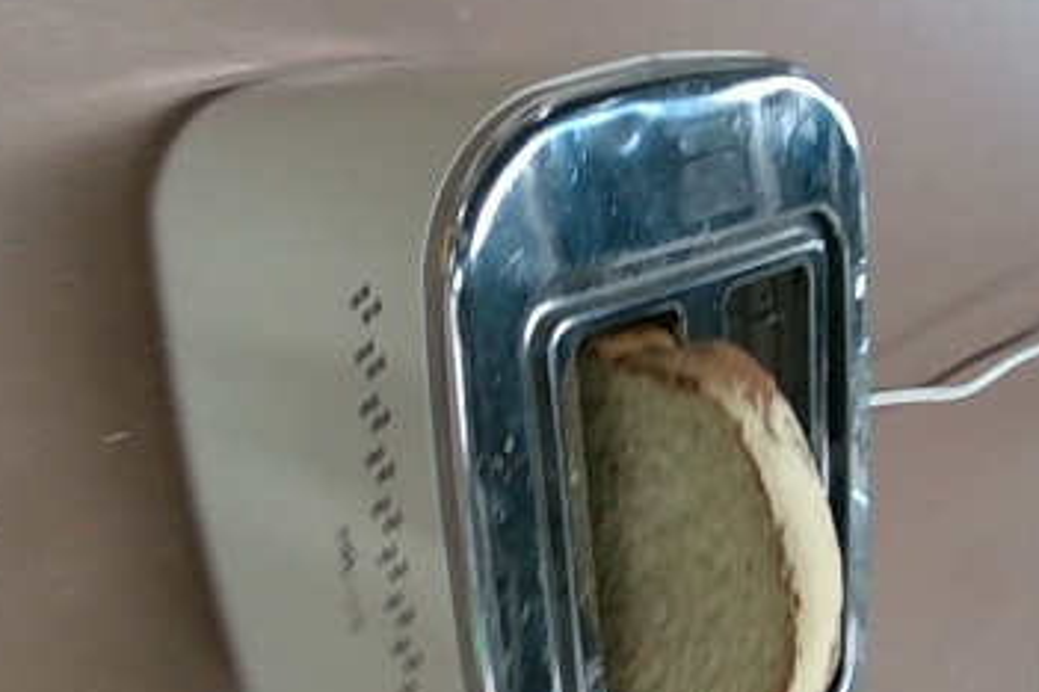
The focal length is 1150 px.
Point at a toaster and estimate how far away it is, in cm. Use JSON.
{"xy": [398, 243], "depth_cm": 25.0}
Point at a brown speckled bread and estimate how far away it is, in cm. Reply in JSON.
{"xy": [711, 524], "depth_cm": 27.5}
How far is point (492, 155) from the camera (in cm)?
24.4
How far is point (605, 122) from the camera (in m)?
0.258
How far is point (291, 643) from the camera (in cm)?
35.8
